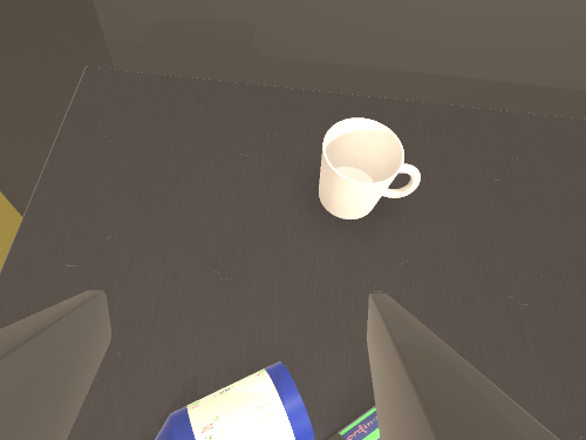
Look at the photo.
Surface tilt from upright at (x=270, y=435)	63°
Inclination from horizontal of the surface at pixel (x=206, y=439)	2°
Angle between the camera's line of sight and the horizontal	62°
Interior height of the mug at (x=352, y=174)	78 mm
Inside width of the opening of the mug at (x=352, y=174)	78 mm
